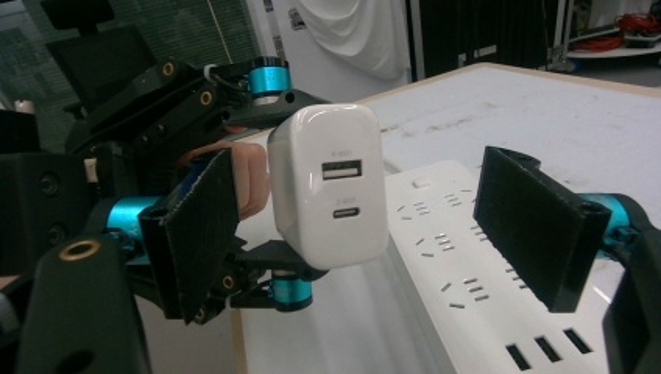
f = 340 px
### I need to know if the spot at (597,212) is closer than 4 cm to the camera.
no

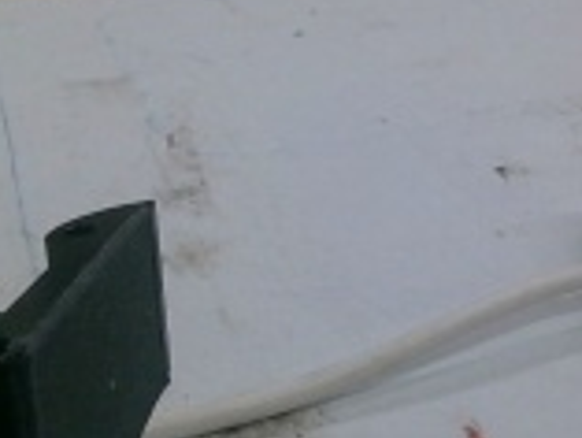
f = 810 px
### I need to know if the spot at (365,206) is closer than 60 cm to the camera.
yes

